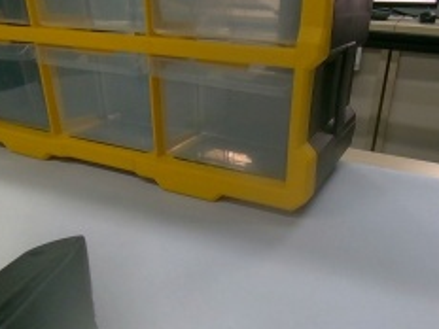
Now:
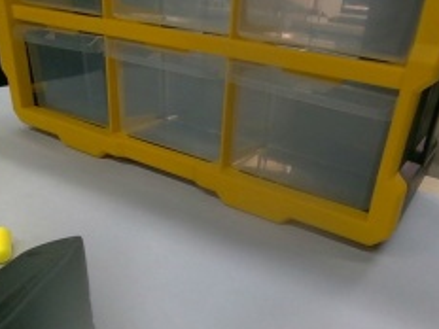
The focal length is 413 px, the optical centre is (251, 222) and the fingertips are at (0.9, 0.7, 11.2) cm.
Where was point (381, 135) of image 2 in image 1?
[286, 110]
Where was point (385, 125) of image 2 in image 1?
[287, 101]
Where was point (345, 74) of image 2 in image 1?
[248, 59]
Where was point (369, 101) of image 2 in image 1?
[272, 81]
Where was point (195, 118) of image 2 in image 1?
[135, 114]
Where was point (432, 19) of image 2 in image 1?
[311, 4]
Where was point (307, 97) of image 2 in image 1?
[220, 83]
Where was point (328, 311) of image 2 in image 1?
[253, 268]
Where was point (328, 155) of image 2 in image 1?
[251, 136]
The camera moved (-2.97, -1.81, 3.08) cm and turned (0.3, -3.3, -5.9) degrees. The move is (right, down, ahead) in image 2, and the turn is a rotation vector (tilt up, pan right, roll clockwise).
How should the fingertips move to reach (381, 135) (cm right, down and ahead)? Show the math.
In image 1: (286, 110)
Lens distortion: small
With the camera's turn undone = (286, 110) rotated by (-0.3, 3.3, 5.9) degrees = (321, 117)
Disparity in x = 321 − 381 = -60 px
Pixels from centre = 321 − 251 = 70 px
Depth = (focal length × move right − pixels from centre × move ahead) / disparity = (413 × (-2.97) − 70 × 3.08) / (-60) = (-1226.61 − 215.6) / (-60) = -1442.21 / (-60) = 24.0 cm
Right of the camera = (x − centre x) × depth / focal length = (381 − 251) × 24.0 / 413 = 7.6 cm
Down from the camera = (y − centre y) × depth / focal length = (135 − 222) × 24.0 / 413 = -5.1 cm
Offset = (right, down, depth) − fingertips = (7.6, -5.1, 24.0) − (0.9, 0.7, 11.2) = (6.7, -5.8, 12.8) cm
If I closed now, would that point be between the fingertips? no
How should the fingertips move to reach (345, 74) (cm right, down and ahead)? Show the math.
In image 1: (248, 59)
Lens distortion: small
With the camera's turn undone = (248, 59) rotated by (-0.3, 3.3, 5.9) degrees = (288, 63)
Disparity in x = 288 − 345 = -57 px
Pixels from centre = 288 − 251 = 37 px
Depth = (focal length × move right − pixels from centre × move ahead) / disparity = (413 × (-2.97) − 37 × 3.08) / (-57) = (-1226.61 − 113.96) / (-57) = -1340.57 / (-57) = 23.5 cm
Right of the camera = (x − centre x) × depth / focal length = (345 − 251) × 23.5 / 413 = 5.3 cm
Down from the camera = (y − centre y) × depth / focal length = (74 − 222) × 23.5 / 413 = -8.4 cm
Offset = (right, down, depth) − fingertips = (5.3, -8.4, 23.5) − (0.9, 0.7, 11.2) = (4.4, -9.1, 12.3) cm
If I closed now, would that point be between the fingertips? no
